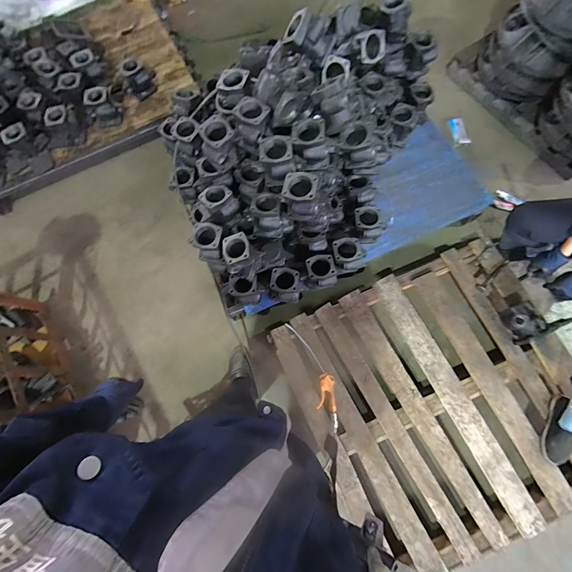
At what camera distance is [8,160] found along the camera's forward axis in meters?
1.497

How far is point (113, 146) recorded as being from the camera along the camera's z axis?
1.592 m

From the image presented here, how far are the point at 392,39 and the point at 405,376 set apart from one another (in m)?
1.259

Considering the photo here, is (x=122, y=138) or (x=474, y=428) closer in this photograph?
(x=474, y=428)

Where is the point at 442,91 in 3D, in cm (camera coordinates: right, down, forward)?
(87.2, -108.4, 173.0)

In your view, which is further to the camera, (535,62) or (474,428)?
(535,62)

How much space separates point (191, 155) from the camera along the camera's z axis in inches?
48.29

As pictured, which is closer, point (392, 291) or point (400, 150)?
point (392, 291)

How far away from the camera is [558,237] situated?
1.083 metres

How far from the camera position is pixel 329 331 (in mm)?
1269

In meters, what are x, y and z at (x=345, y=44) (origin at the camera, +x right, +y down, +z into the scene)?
(0.209, -0.856, 1.104)

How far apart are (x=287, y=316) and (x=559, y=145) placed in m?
1.473

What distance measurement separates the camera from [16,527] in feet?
0.579

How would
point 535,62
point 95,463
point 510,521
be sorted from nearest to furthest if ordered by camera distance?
1. point 95,463
2. point 510,521
3. point 535,62

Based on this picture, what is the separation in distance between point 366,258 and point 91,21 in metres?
1.908

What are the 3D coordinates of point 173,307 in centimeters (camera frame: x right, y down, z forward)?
(-52.5, 10.2, 145.0)

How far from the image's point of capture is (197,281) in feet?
4.823

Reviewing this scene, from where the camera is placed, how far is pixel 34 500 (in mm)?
188

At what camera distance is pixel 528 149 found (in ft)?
5.183

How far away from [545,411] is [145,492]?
57.24 inches

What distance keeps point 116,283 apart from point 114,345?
0.291m

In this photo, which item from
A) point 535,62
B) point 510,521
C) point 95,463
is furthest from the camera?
point 535,62

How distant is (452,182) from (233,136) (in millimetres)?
970
